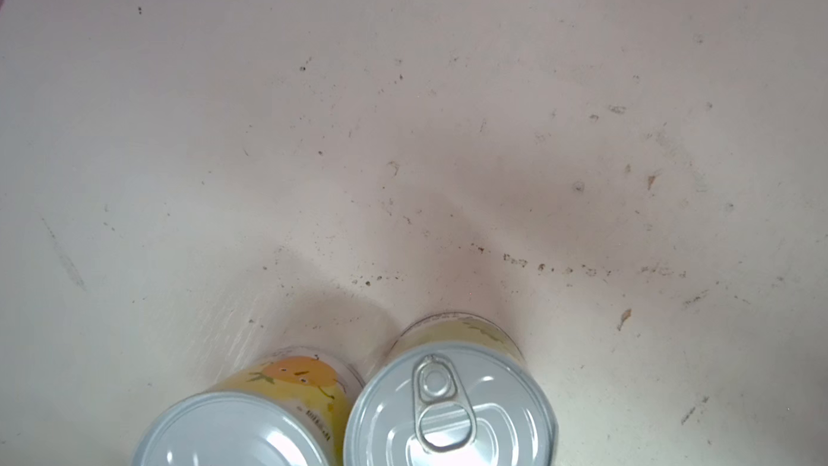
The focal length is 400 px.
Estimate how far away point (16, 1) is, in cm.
18.7
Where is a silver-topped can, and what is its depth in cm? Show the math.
Position in the image: (450, 430)
Opposite edges: (348, 425), (554, 454)
Size in the image = √((554 - 348)² + (454 - 425)²) = 208 px
Actual size ≈ 7.2 cm
Depth = focal length × actual size / size in the image = 400 × 7.2 / 208 = 13.8 cm
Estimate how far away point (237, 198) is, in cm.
19.3
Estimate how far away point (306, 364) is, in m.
0.176
